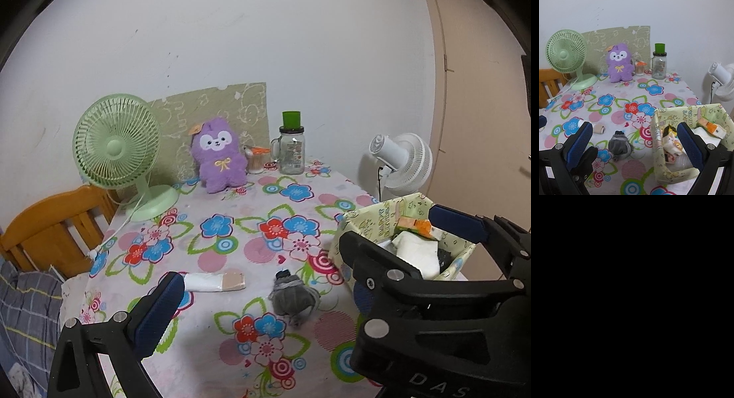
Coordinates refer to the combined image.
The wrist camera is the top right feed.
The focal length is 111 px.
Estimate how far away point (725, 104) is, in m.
0.929
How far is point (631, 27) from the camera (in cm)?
55.8
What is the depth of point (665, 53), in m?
0.515
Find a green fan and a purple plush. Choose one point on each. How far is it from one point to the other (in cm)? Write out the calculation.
Green fan: pixel (567, 52), depth ≈ 39.4 cm
Purple plush: pixel (619, 63), depth ≈ 54.8 cm
Offset in the image plane ≈ 21.9 cm
Depth offset = 54.8 - 39.4 = 15.4 cm
Total distance = √(offset in the image plane² + depth offset²) = √(21.9² + 15.4²) = 26.8 cm
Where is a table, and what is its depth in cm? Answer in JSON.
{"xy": [617, 99], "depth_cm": 45.7}
